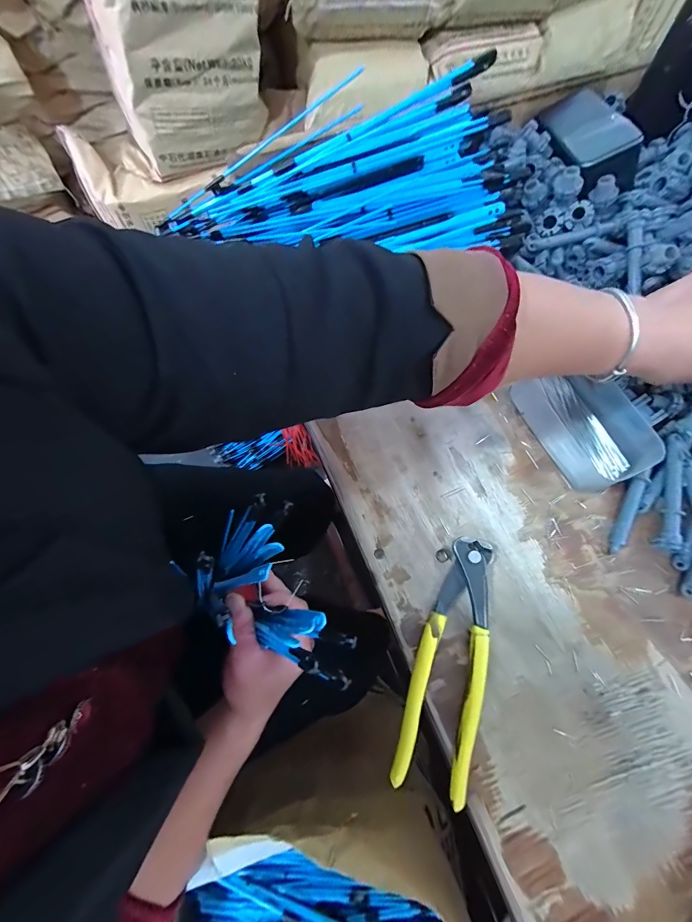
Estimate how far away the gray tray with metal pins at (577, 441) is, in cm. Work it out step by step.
Opposite edges: (549, 378), (623, 482)
Physical size across the line of sight ≈ 11.0 cm
Size in the image = √((623 − 549)² + (482 − 378)²) = 128 px
Focal length ≈ 370 px
Depth = focal length × physical size / size in the image = 370 × 11.0 / 128 = 31.8 cm
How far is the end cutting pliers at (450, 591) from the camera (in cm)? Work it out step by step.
Opposite edges: (491, 548), (450, 795)
Physical size across the line of sight ≈ 17.6 cm
Size in the image = √((491 − 450)² + (795 − 548)²) = 250 px
Depth = focal length × physical size / size in the image = 370 × 17.6 / 250 = 26.0 cm
